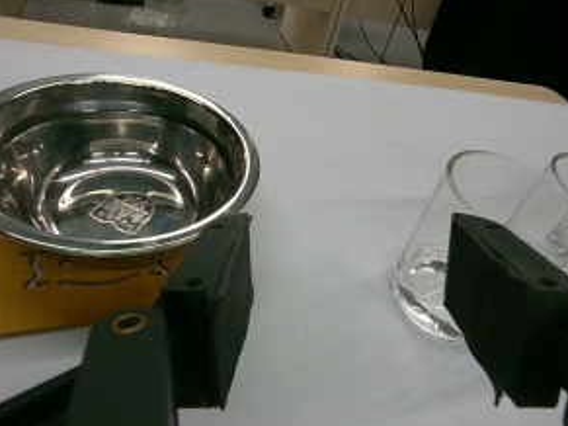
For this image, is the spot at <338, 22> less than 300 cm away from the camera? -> yes
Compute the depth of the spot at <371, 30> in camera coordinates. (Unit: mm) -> 2424
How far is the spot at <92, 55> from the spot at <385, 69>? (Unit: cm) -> 34.5
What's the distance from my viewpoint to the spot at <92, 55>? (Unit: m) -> 0.363
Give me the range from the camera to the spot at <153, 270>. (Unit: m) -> 0.221
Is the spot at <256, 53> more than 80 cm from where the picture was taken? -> no
